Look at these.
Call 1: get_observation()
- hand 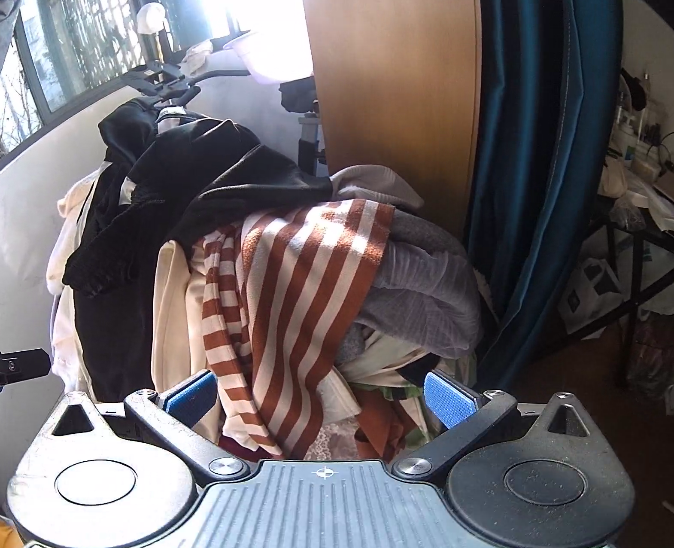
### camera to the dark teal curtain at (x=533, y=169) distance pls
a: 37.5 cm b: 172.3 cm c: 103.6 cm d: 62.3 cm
a

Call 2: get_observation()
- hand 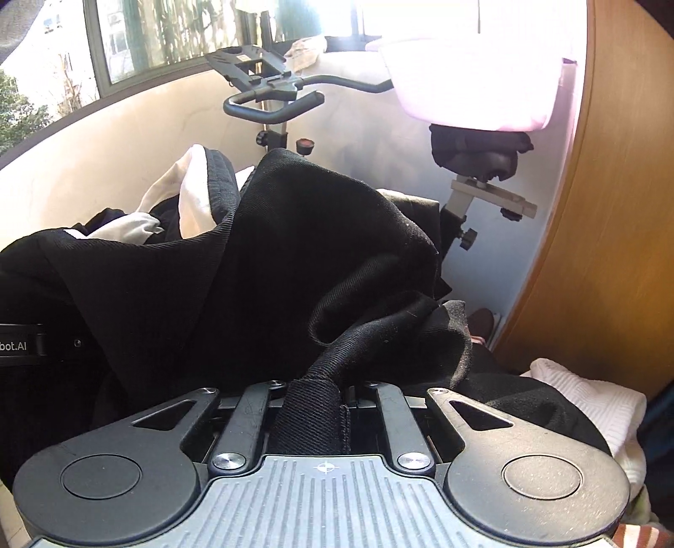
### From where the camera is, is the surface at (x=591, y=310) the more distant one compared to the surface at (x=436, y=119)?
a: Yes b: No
b

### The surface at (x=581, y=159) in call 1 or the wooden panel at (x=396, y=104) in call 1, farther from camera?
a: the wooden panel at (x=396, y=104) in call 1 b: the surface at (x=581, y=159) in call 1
a

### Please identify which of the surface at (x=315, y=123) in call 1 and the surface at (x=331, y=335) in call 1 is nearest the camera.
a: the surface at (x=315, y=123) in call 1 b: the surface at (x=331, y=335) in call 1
b

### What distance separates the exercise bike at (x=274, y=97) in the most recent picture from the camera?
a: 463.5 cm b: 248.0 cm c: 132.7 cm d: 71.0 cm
d

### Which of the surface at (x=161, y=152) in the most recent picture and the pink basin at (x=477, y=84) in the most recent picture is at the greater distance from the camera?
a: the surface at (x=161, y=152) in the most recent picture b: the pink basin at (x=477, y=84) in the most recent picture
a

